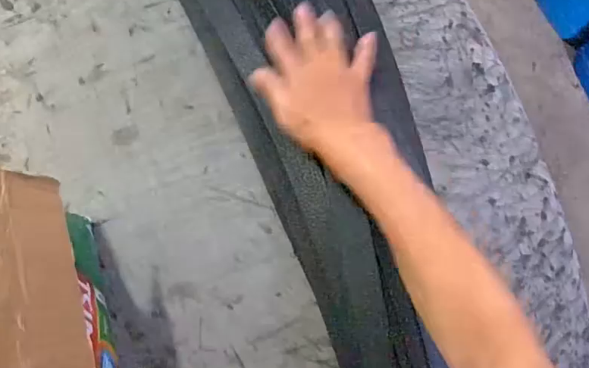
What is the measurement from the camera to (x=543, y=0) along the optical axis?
4.311 ft

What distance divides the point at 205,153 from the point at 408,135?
0.224 metres

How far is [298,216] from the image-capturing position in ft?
1.566

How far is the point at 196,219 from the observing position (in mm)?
477

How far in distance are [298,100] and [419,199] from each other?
0.150m

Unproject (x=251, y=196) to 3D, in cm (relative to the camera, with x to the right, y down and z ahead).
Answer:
(-4.4, 1.3, 48.6)

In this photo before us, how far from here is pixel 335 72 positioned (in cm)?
46.6

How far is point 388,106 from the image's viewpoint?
0.515 meters

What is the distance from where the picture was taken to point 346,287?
1.506 ft

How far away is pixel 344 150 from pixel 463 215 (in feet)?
0.571

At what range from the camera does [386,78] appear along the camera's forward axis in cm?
51.9

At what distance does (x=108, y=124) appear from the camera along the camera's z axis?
0.504 metres

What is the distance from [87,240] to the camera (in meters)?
0.471

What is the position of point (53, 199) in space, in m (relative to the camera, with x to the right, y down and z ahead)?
(-0.176, 0.008, 0.311)

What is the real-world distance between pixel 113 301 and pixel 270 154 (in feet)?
0.756

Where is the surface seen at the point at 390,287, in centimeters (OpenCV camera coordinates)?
(9.7, 10.0, 44.8)

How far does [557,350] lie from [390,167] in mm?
311
